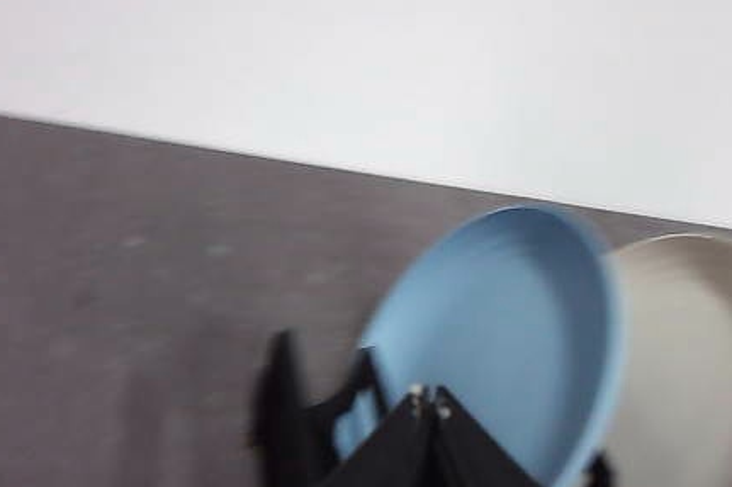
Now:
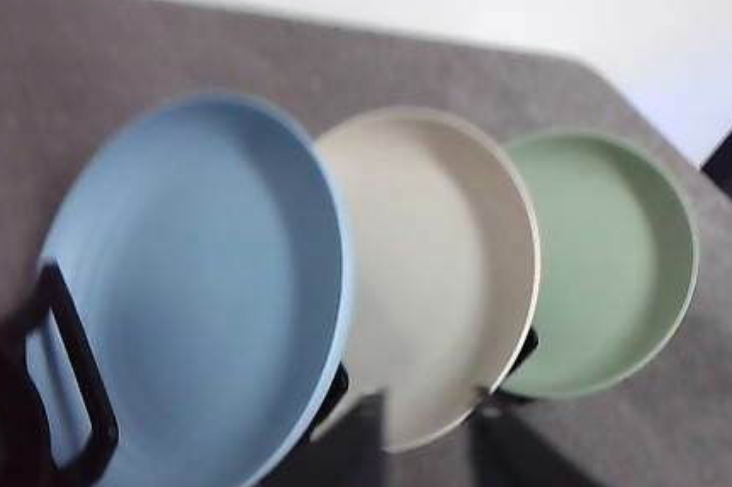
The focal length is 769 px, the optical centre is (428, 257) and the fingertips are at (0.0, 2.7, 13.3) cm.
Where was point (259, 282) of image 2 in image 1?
[536, 366]
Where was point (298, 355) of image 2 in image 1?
[561, 436]
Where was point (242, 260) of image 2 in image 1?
[523, 348]
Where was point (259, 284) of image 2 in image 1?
[536, 368]
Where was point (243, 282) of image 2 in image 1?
[523, 367]
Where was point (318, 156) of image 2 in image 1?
[602, 260]
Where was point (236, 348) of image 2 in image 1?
[510, 425]
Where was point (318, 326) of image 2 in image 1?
[580, 408]
